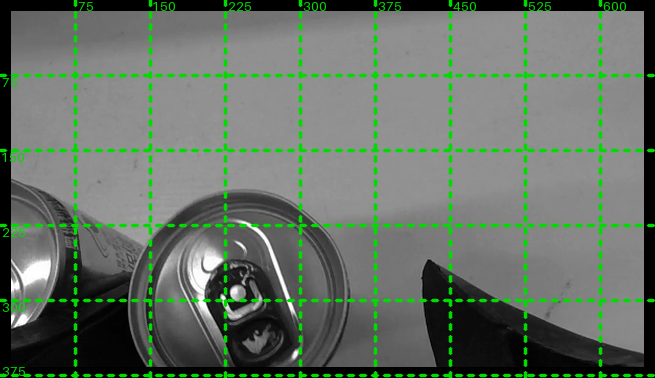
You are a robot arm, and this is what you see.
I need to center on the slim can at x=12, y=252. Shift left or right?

left

